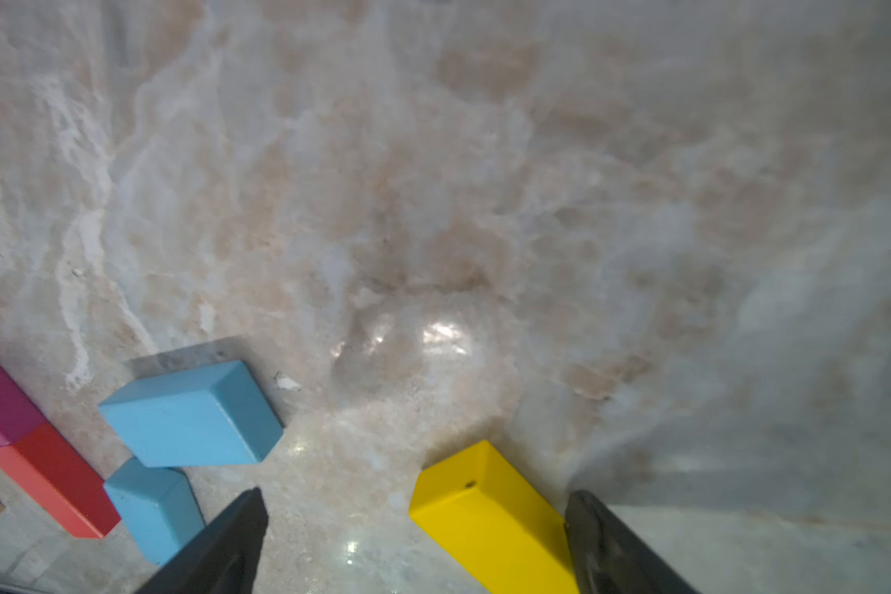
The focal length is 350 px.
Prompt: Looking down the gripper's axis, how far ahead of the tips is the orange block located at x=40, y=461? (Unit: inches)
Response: About 1.9 in.

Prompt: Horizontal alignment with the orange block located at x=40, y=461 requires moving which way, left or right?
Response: Left.

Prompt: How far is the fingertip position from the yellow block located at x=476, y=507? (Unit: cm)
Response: About 1.5 cm.

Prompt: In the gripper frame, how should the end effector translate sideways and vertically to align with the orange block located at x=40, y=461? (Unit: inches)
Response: 6.9 in to the left, 1.6 in down.

